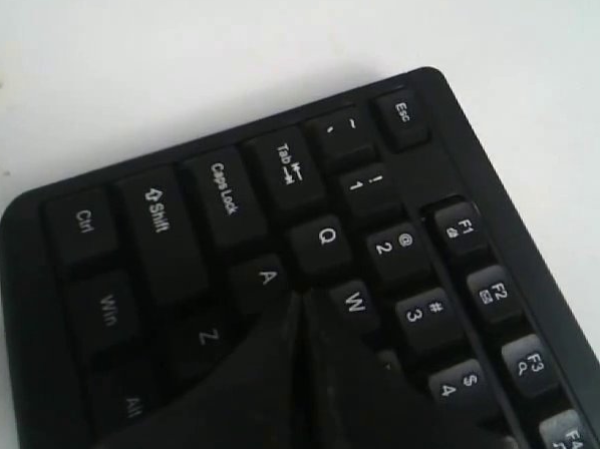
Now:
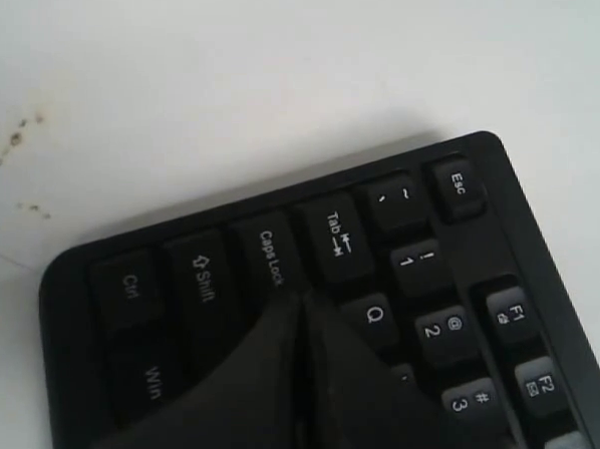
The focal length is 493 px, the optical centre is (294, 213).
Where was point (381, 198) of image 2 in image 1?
[329, 129]
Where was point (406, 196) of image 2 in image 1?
[353, 126]
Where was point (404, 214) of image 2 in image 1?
[352, 143]
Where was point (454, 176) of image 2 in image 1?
[398, 106]
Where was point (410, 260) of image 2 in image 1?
[360, 183]
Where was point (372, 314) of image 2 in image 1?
[325, 235]
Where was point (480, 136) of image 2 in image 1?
[422, 71]
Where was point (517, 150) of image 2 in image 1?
[464, 93]
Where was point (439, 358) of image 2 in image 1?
[392, 272]
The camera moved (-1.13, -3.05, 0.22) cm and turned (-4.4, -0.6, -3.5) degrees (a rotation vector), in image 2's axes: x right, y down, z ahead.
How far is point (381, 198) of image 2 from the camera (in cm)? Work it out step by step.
Match in image 1: (329, 129)
Lens distortion: small
Without the rotation = (329, 129) rotated by (4.4, 0.6, 3.5) degrees = (341, 92)
Shift in y = 92 - 198 = -106 px
Pixels from centre = 92 - 213 = -121 px
Depth = (focal length · move down - pixels from centre · move ahead) / shift = (493 · (-3.05) - (-121) · 0.22) / (-106) = (-1503.65 - (-26.62)) / (-106) = -1477.03 / (-106) = 13.9 cm
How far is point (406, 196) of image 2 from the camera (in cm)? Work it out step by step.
Match in image 1: (353, 126)
Lens distortion: small
Without the rotation = (353, 126) rotated by (4.4, 0.6, 3.5) degrees = (366, 90)
Shift in y = 90 - 196 = -106 px
Pixels from centre = 90 - 213 = -123 px
Depth = (focal length · move down - pixels from centre · move ahead) / shift = (493 · (-3.05) - (-123) · 0.22) / (-106) = (-1503.65 - (-27.06)) / (-106) = -1476.59 / (-106) = 13.9 cm
